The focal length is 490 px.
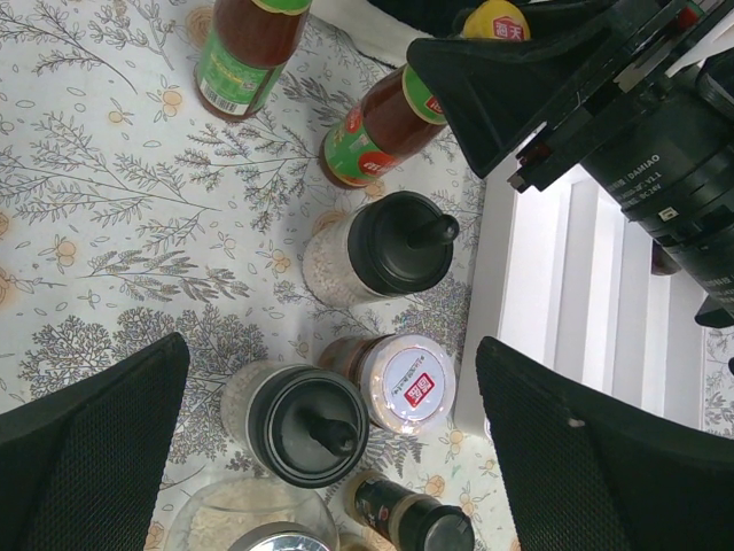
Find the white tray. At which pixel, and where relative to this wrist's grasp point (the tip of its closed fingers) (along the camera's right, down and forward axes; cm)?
[586, 276], offset (21.9, -2.0, 33.2)

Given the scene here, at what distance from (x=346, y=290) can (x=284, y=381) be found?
93 mm

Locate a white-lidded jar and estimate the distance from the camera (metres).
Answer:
[406, 385], 0.296 metres

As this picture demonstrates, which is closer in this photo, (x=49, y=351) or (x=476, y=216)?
(x=49, y=351)

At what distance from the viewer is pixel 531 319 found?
471mm

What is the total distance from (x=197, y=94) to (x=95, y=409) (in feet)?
1.060

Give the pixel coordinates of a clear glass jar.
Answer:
(208,517)

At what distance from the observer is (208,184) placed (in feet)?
1.162

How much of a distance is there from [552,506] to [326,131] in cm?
35.2

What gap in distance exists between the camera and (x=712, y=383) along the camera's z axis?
0.584m

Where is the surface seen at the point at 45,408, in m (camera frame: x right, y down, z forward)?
(-0.059, 0.024, 0.086)

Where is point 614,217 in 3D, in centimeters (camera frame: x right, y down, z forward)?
(26.4, -6.2, 54.2)

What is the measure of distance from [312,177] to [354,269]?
12.6 centimetres

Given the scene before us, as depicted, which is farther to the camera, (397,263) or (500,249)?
(500,249)

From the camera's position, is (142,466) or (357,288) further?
(357,288)

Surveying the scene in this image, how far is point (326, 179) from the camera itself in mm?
397

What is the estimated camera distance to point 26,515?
0.068 m

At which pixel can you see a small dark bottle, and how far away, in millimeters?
[414,522], 289 millimeters

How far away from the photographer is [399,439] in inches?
15.61

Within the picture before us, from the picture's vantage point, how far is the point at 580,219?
0.499 metres

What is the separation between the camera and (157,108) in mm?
345
